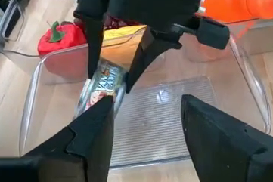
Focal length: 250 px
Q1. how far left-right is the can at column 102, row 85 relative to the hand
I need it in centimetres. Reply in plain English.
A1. Close to 3.3 centimeters left.

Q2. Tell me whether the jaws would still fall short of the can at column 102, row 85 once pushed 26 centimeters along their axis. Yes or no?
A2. no

